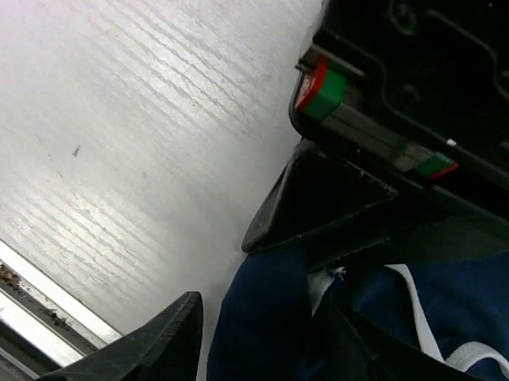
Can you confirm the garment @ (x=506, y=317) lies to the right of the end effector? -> Yes
